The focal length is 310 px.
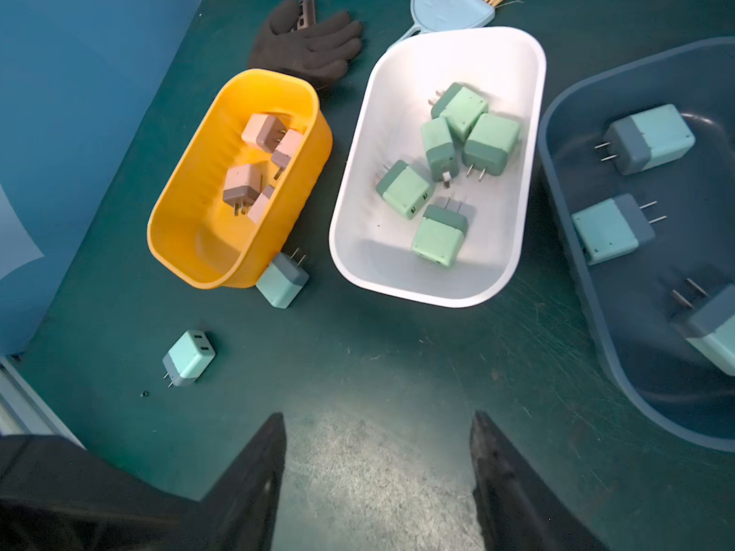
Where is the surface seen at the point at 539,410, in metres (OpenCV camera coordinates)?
(0.143, 0.104, 0.261)

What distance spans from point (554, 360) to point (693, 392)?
0.090 metres

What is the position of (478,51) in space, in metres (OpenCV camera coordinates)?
(0.113, -0.213, 0.305)

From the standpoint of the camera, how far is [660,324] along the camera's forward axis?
24.5 cm

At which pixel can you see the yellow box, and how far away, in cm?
[169, 230], 39.7 cm

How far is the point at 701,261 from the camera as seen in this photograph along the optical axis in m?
0.246

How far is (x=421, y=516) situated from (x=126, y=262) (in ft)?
1.652

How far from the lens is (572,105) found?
0.253 meters

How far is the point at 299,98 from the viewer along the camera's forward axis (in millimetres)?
371

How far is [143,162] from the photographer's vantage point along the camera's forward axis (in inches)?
20.35

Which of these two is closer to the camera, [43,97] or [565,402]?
[565,402]

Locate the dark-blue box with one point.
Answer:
[559, 166]

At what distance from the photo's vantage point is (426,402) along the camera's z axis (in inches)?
11.44

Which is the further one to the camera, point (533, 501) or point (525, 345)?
point (525, 345)

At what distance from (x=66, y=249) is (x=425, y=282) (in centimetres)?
60.3

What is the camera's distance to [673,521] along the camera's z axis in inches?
8.73

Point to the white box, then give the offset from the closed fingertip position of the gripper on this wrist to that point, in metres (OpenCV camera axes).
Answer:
(359, 252), offset (-0.013, -0.071, 0.225)

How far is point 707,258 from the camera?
24.5 cm

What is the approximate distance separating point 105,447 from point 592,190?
61.8 centimetres
